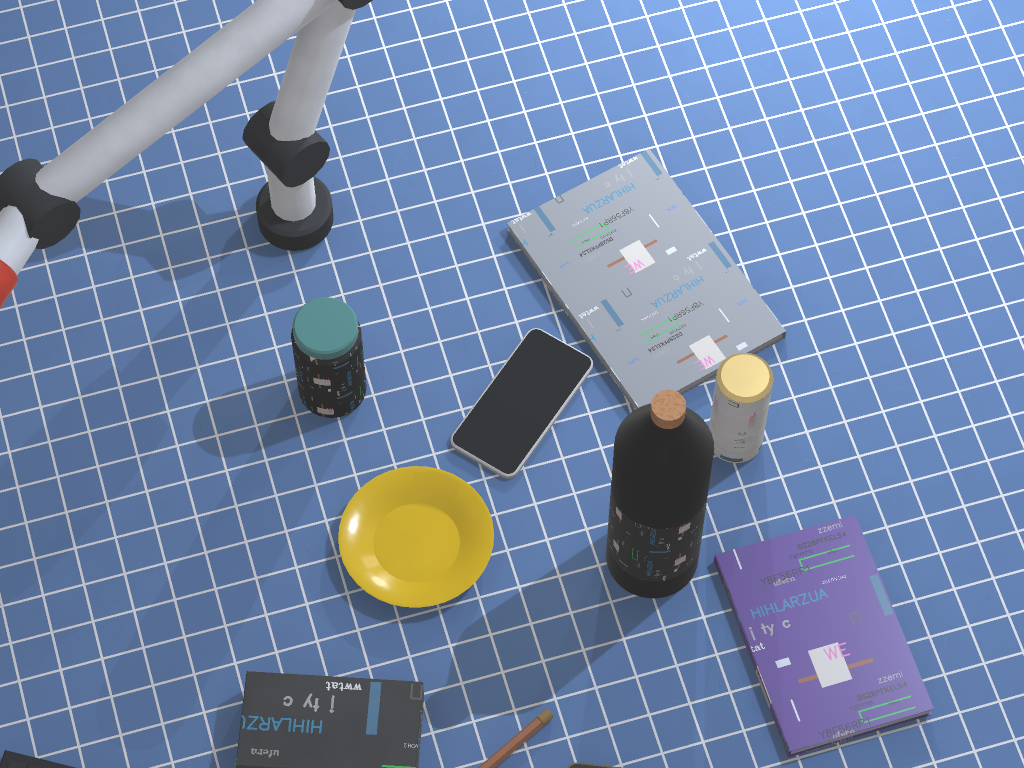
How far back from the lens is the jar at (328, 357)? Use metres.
2.65 meters
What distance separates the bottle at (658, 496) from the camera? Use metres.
2.47 meters
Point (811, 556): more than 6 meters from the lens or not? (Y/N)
N
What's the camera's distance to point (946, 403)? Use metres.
2.76 meters
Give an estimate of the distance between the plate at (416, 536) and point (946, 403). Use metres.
0.54 meters
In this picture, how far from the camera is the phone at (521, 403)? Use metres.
2.75 meters
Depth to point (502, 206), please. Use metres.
2.87 meters
